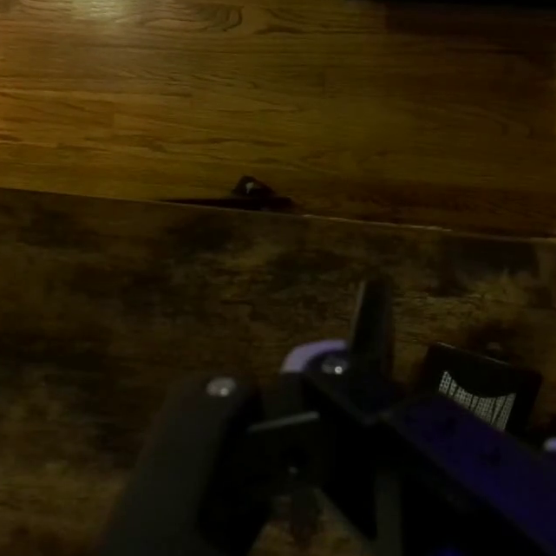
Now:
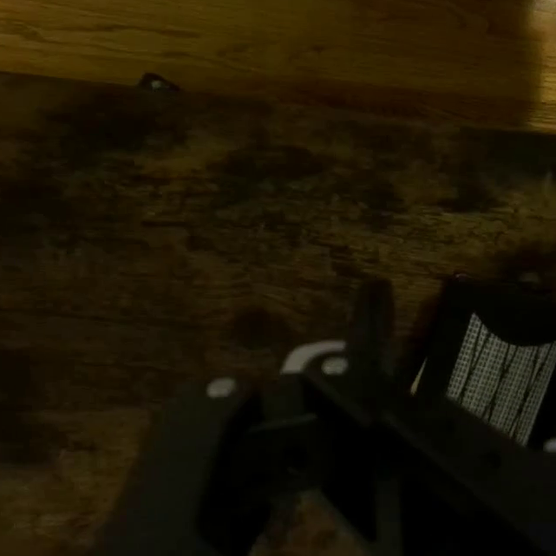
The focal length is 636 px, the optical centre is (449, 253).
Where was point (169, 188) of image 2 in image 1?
[240, 278]
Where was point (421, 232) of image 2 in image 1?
[412, 311]
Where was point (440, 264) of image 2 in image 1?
[426, 335]
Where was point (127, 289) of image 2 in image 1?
[209, 347]
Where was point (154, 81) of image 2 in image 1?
[249, 183]
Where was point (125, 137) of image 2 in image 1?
[213, 243]
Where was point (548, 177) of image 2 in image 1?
[505, 271]
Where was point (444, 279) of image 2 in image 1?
[429, 346]
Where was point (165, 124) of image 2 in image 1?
[239, 235]
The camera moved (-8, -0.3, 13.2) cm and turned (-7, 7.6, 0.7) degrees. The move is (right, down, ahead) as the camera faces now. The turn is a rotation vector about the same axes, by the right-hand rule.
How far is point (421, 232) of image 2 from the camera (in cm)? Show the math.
Same point in image 1: (412, 311)
Lens distortion: small
Without the rotation = (412, 311) rotated by (7, -7.6, -0.7) degrees = (327, 234)
Parallax in x = 327 − 421 = -94 px
Pixels from centre = 327 − 449 = -122 px
Depth = (focal length × move right − pixels from centre × move ahead) / parallax = (636 × (-8) − (-122) × 13.2) / (-94) = (-5088 − (-1610.4)) / (-94) = -3477.6 / (-94) = 37.0 cm
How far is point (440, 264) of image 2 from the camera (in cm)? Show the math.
Same point in image 1: (426, 335)
Lens distortion: small
Without the rotation = (426, 335) rotated by (7, -7.6, -0.7) degrees = (342, 258)
Parallax in x = 342 − 440 = -98 px
Pixels from centre = 342 − 449 = -107 px
Depth = (focal length × move right − pixels from centre × move ahead) / parallax = (636 × (-8) − (-107) × 13.2) / (-98) = (-5088 − (-1412.4)) / (-98) = -3675.6 / (-98) = 37.5 cm
